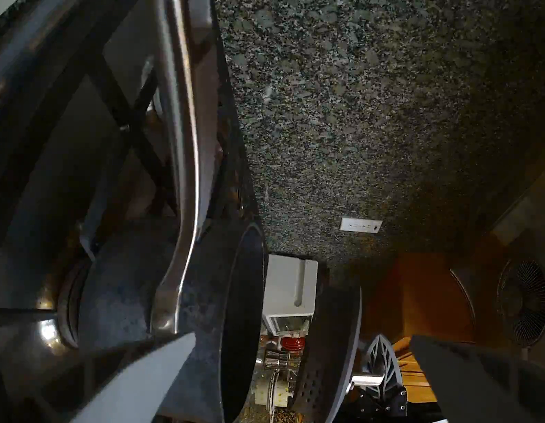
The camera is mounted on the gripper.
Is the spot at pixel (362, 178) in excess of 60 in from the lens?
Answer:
nope
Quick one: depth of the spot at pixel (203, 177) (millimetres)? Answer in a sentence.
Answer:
Seen from the camera, the spot at pixel (203, 177) lies at a depth of 137 mm.
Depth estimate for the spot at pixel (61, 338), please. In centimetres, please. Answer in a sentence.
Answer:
Relative to the camera, the spot at pixel (61, 338) sits at a depth of 23.2 cm.
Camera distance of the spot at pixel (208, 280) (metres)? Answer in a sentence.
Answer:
Seen from the camera, the spot at pixel (208, 280) lies at a depth of 0.188 m.
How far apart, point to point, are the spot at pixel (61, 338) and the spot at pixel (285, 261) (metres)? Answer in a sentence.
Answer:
The direct distance between the spot at pixel (61, 338) and the spot at pixel (285, 261) works out to 0.944 m.
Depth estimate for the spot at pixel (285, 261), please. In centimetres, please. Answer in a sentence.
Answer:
The z-distance from the camera to the spot at pixel (285, 261) is 115.0 cm.
